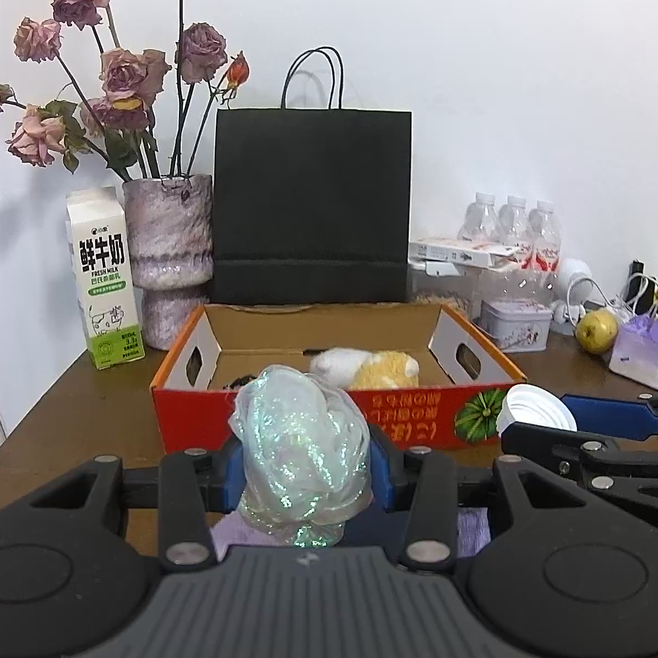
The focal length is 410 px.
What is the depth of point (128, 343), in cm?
51.8
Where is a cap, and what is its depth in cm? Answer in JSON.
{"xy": [534, 409], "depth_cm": 16.9}
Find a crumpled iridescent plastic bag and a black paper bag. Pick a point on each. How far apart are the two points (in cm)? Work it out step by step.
Crumpled iridescent plastic bag: pixel (300, 450), depth ≈ 12.3 cm
Black paper bag: pixel (311, 208), depth ≈ 50.6 cm
Offset across the image ≈ 19.4 cm
Depth offset = 50.6 - 12.3 = 38.3 cm
Straight-line distance = sqrt(offset across the image^2 + depth offset^2) = sqrt(19.4^2 + 38.3^2) = 42.9 cm
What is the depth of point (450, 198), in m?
0.615
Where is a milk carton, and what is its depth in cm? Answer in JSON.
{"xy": [105, 279], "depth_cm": 47.4}
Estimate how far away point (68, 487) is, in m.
0.079
